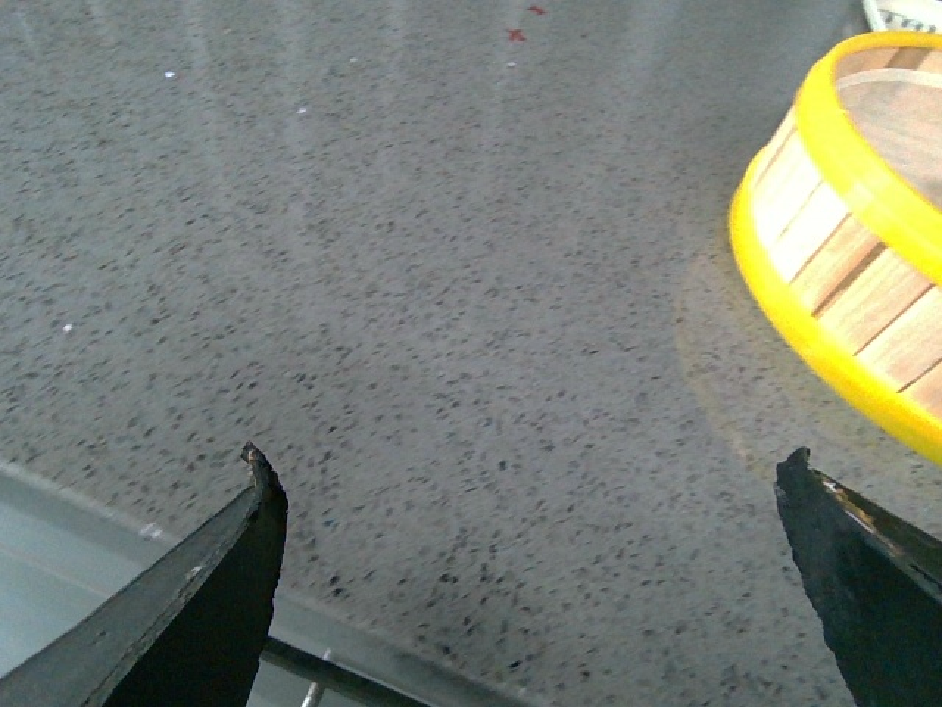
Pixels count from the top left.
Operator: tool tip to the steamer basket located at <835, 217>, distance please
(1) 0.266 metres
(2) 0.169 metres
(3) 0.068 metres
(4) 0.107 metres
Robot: (2) 0.169 metres
